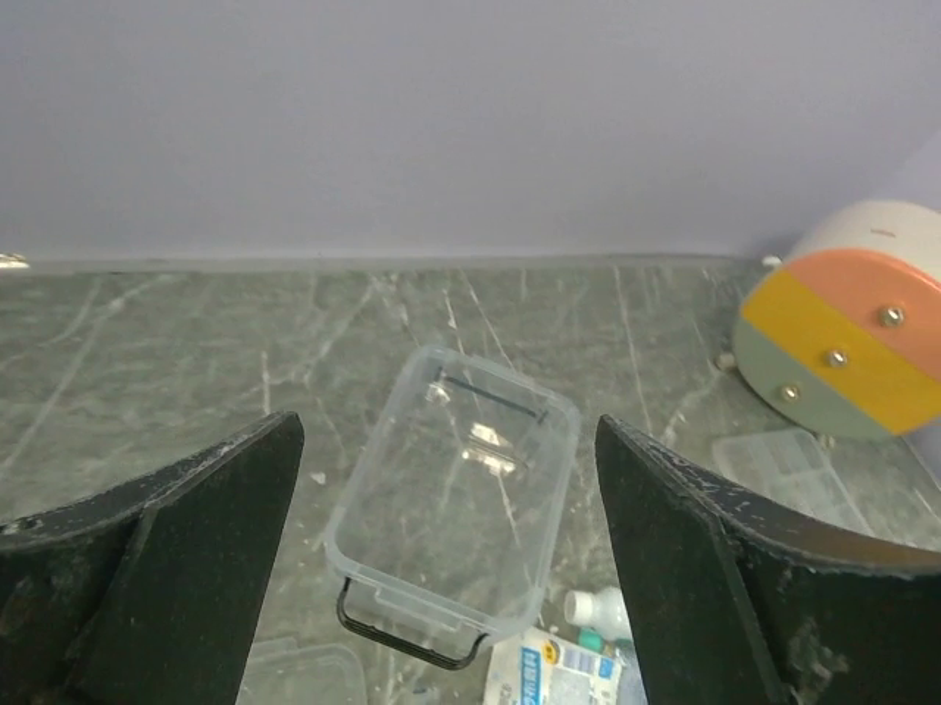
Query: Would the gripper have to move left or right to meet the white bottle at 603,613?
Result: Right
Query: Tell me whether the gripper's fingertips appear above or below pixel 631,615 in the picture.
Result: Above
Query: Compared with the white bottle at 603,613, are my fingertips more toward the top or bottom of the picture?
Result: Top
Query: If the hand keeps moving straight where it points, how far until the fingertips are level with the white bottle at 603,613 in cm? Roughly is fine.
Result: 7 cm
